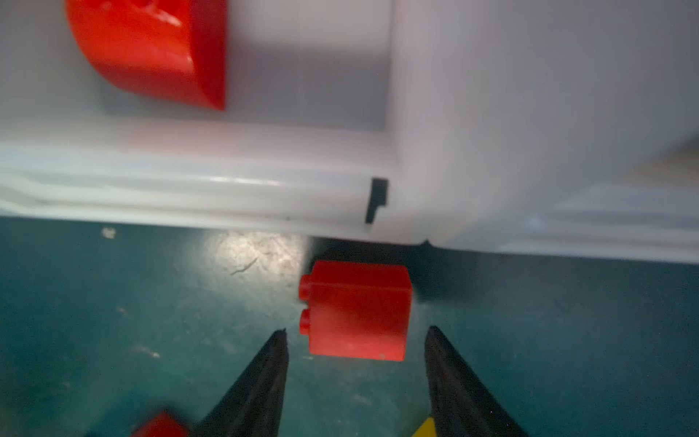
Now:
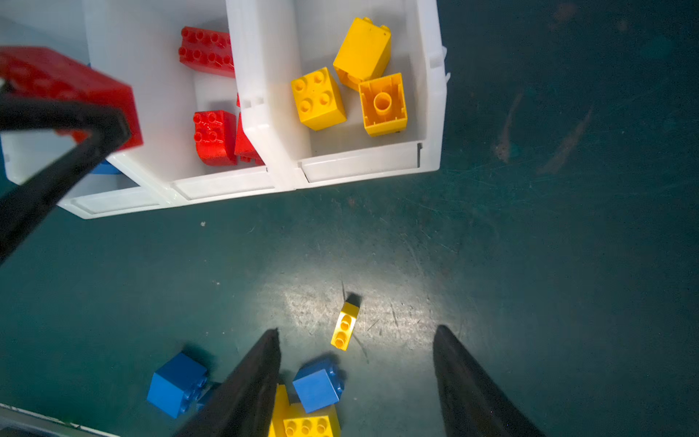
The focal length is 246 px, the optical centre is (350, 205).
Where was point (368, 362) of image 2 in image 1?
out of view
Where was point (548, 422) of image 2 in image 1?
out of view
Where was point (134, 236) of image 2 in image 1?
out of view
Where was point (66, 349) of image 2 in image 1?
out of view
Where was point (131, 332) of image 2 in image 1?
out of view
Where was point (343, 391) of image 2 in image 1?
out of view
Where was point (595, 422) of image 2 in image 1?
out of view
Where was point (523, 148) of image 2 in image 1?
out of view
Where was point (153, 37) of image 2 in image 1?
out of view
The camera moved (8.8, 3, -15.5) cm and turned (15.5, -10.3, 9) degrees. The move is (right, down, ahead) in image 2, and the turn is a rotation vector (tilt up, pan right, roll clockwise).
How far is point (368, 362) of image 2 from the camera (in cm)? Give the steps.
Same point in image 1: out of view, so can't triangulate
Estimated depth ≈ 24.0 cm
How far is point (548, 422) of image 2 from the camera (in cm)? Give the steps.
Same point in image 1: out of view, so can't triangulate
Estimated depth ≈ 21.3 cm
